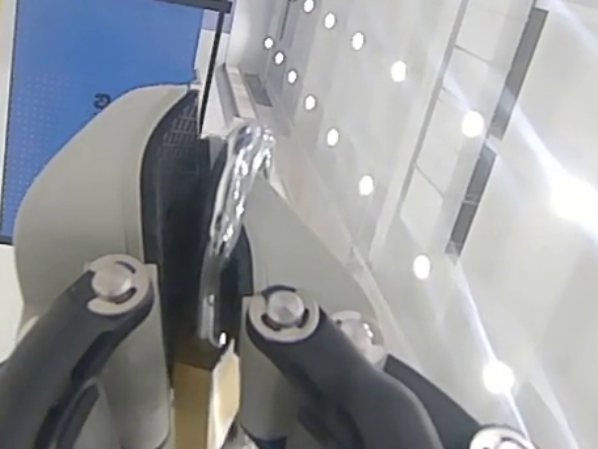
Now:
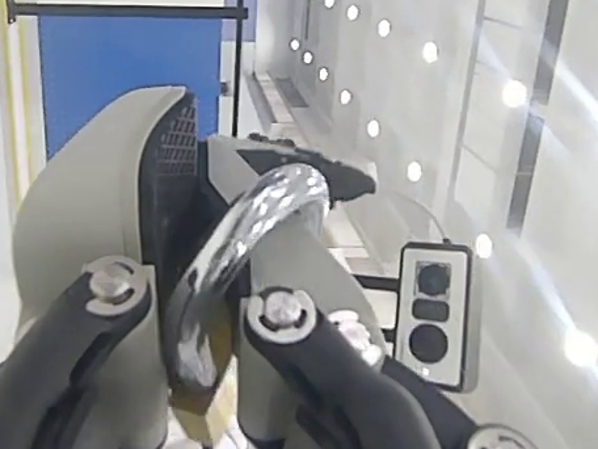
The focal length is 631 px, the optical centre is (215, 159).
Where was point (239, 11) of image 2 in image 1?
[223, 4]
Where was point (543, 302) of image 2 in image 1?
[470, 328]
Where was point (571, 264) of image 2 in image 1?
[501, 296]
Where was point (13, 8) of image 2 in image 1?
out of view
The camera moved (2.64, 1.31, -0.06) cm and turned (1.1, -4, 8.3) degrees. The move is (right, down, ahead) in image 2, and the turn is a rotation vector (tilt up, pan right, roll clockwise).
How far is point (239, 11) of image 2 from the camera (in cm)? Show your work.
Match in image 1: (223, 4)
Lens distortion: small
Corrected for the turn = (223, 4) rotated by (-1.1, 4, -8.3) degrees = (245, 14)
Parallax in x = 245 - 239 = 6 px, too small to triangulate
Depth ≈ 326.8 cm
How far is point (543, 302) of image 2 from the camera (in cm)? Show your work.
Match in image 1: (470, 328)
Lens distortion: small
Corrected for the turn = (470, 328) rotated by (-1.1, 4, -8.3) degrees = (548, 303)
Parallax in x = 548 - 543 = 5 px, too small to triangulate
Depth ≈ 800.9 cm
